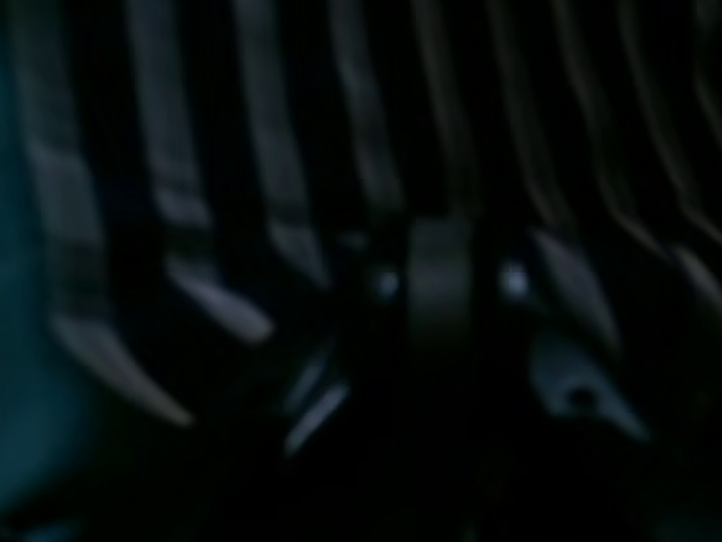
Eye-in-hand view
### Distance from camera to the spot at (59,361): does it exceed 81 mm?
yes

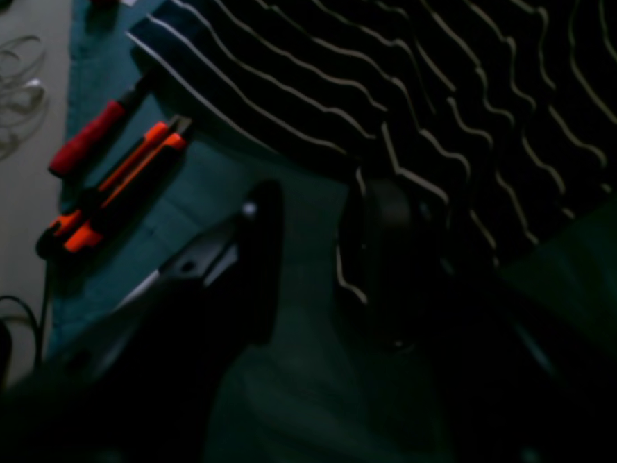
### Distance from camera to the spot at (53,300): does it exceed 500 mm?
no

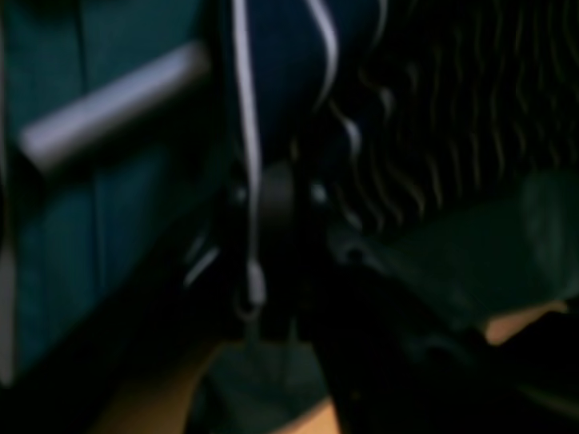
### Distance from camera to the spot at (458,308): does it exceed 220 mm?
yes

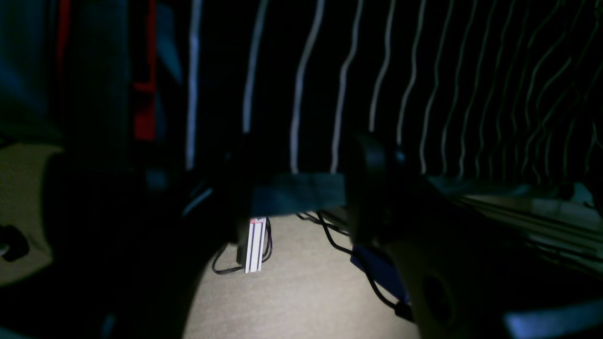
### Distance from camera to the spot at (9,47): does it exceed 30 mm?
yes

